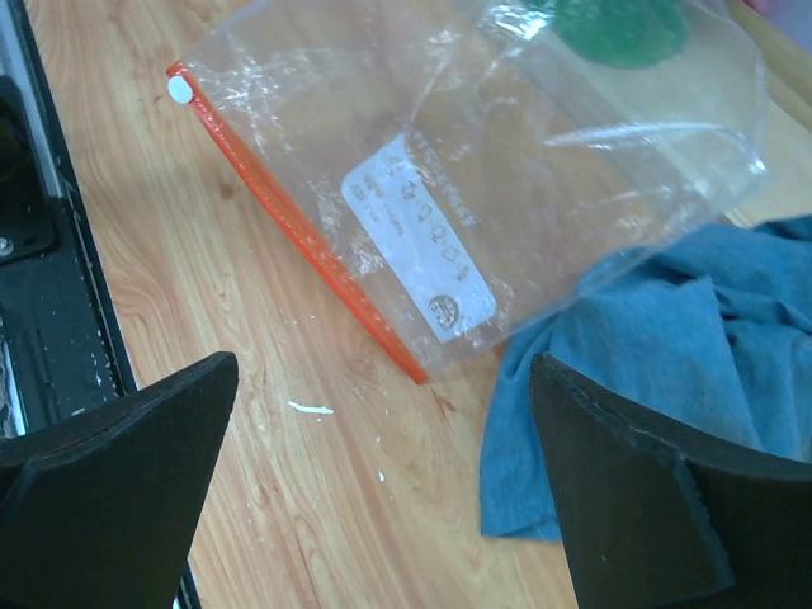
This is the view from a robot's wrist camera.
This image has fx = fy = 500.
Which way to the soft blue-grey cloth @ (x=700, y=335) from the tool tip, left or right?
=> right
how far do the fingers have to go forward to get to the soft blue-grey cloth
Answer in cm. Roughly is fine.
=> 7
